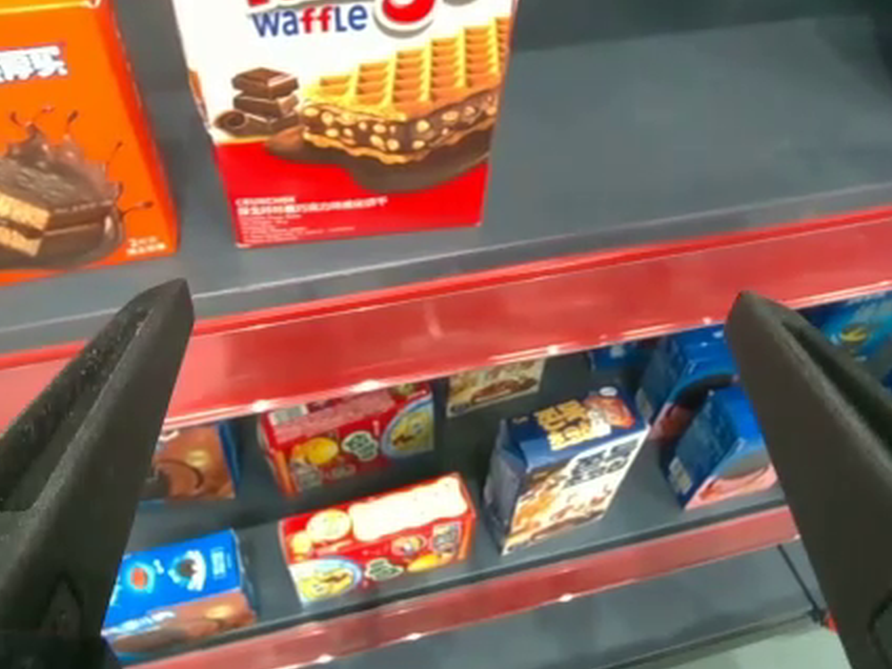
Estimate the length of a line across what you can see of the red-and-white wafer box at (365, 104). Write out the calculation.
True span ≈ 9.5 cm
Edges: (198, 104), (499, 104)
Span in the image = 499 - 198 = 301 px
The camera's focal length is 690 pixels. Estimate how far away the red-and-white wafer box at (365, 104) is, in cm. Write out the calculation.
Distance from the camera = focal length · true span / span in the image = 690 · 9.5 / 301 = 21.8 cm
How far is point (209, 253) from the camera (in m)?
0.26
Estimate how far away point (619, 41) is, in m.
0.36
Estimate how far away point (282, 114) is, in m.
0.21
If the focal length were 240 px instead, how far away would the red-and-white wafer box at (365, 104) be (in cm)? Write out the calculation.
Distance from the camera = focal length · true span / span in the image = 240 · 9.5 / 301 = 7.6 cm
